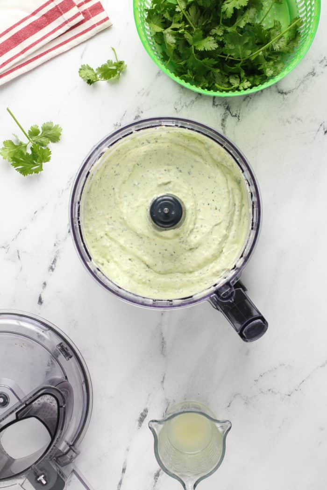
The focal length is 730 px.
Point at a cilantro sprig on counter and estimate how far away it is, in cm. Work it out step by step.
Location: (103, 71)
Edge pixels: (80, 77), (126, 65)
Apparent size = √((126 − 80)² + (77 − 65)²) = 48 px
Physical size ≈ 5.7 cm
Distance = focal length × physical size / apparent size = 730 × 5.7 / 48 = 86.7 cm
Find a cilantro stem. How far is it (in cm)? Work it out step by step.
Location: (271, 40)
Edge pixels: (242, 61), (300, 19)
Apparent size = √((300 − 242)² + (61 − 19)²) = 72 px
Physical size ≈ 8.2 cm
Distance = focal length × physical size / apparent size = 730 × 8.2 / 72 = 83.1 cm
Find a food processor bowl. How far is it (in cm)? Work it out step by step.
Location: (224, 285)
Edge pixels: (103, 138), (261, 334)
Apparent size = √((261 − 103)² + (334 − 138)²) = 252 px
Physical size ≈ 27.1 cm
Distance = focal length × physical size / apparent size = 730 × 27.1 / 252 = 78.5 cm
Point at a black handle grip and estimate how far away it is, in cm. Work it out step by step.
Location: (240, 312)
Edge pixels: (218, 290), (260, 336)
Apparent size = √((260 − 218)² + (336 − 290)²) = 62 px
Physical size ≈ 6.5 cm
Distance = focal length × physical size / apparent size = 730 × 6.5 / 62 = 76.5 cm
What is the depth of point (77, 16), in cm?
87.2
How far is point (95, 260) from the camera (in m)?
0.80
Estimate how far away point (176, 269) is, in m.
0.80
